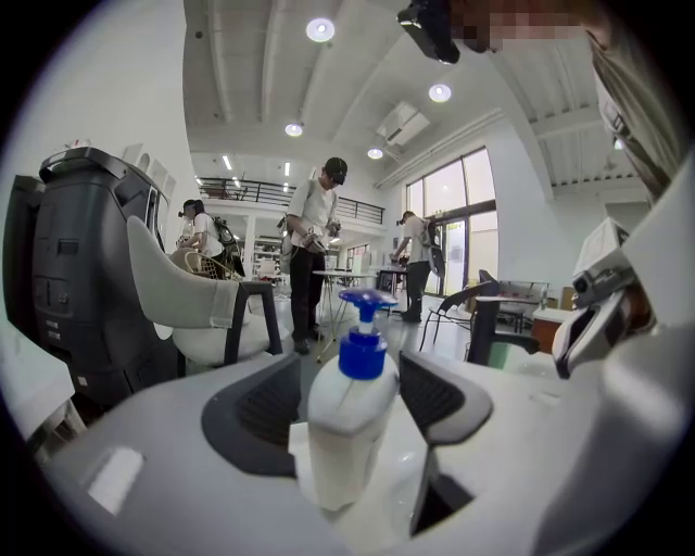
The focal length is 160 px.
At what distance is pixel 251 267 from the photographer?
4.795 metres

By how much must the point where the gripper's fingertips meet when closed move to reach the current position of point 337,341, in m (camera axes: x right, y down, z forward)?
(-0.127, 0.558, 1.360)

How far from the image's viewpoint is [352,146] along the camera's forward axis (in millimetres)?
5258

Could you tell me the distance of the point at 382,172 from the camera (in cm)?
621.4

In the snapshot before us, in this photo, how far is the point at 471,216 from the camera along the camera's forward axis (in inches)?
146.79

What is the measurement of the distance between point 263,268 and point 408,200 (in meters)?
5.904

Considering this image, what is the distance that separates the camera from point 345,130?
180.76 inches

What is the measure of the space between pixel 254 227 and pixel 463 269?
21.046ft

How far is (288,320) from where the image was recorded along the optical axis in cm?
196.7

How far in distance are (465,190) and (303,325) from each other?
5.160m

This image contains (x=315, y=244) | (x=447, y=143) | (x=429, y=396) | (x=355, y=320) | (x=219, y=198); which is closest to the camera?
(x=429, y=396)

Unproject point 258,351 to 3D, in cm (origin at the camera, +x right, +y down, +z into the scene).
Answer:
(-28.0, 23.1, 44.1)

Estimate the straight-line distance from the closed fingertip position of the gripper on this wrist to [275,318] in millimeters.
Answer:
446

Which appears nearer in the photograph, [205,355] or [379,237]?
[205,355]

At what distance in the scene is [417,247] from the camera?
94.32 inches

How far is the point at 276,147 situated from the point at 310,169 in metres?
1.522

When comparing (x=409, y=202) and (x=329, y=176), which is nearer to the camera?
(x=329, y=176)

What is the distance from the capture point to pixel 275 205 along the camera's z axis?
15.956 feet

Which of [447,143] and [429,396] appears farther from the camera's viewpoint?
[447,143]

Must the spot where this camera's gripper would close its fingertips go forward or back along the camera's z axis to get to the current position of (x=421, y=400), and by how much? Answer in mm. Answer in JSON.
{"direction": "back", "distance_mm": 46}

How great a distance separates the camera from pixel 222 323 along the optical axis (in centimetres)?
32.0

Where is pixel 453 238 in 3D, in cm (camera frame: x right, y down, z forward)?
(305.9, -113.1, 430.7)

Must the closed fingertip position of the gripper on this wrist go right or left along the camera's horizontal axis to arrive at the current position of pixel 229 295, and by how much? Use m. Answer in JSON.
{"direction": "left", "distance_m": 0.291}

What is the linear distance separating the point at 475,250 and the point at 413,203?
303.9 centimetres

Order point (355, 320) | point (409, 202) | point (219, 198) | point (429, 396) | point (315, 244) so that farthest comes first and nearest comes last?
point (409, 202)
point (219, 198)
point (355, 320)
point (315, 244)
point (429, 396)

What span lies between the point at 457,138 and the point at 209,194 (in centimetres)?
817.5

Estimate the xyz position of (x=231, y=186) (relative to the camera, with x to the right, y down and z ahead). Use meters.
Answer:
(-4.279, -3.282, 4.729)
